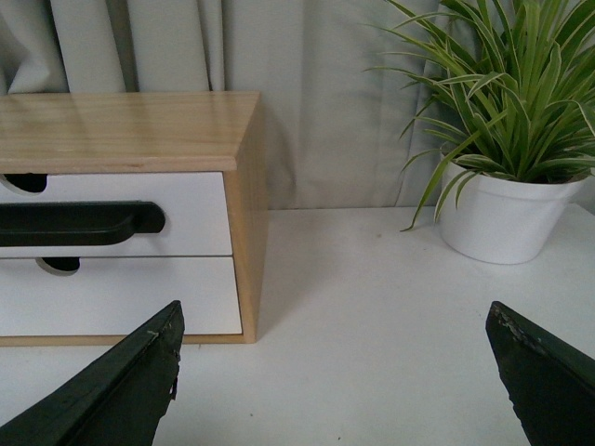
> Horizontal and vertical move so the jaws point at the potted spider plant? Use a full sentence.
Lining up the fingers on the potted spider plant means moving them 227 millimeters right and 1 millimeter up.
